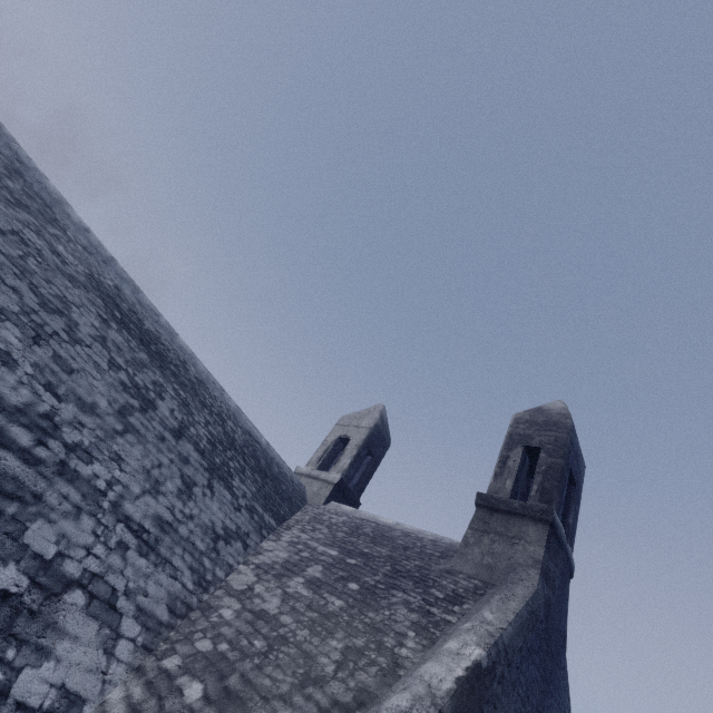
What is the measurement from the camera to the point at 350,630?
4211mm

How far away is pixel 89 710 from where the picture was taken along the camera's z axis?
2.96m

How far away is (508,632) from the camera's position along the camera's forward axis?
419cm

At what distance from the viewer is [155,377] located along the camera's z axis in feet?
20.9

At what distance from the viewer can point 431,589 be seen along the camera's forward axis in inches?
206

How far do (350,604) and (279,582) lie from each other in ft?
3.82

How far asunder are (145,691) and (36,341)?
13.0 feet

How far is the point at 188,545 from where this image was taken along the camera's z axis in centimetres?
492

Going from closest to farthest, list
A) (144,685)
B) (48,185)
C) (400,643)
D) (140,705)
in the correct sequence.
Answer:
(140,705) → (144,685) → (400,643) → (48,185)

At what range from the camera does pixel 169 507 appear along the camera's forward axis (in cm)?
496

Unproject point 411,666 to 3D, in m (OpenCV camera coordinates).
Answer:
(0.57, 3.19, 3.66)

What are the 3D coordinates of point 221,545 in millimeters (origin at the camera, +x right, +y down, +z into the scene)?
(-2105, 2936, 5543)

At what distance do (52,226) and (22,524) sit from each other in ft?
16.8

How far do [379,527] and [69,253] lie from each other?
26.2 feet

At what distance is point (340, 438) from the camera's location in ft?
38.5

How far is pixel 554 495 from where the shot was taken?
6.37 meters

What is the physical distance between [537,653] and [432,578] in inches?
62.1

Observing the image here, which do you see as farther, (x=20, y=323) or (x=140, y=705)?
(x=20, y=323)

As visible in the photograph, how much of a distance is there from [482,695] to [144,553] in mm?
3914

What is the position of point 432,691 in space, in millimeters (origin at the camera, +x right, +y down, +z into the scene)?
(668, 2929, 3119)

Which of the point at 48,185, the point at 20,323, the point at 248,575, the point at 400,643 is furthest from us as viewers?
the point at 48,185

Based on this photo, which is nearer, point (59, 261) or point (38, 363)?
point (38, 363)

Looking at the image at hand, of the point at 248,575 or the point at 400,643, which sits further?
the point at 248,575
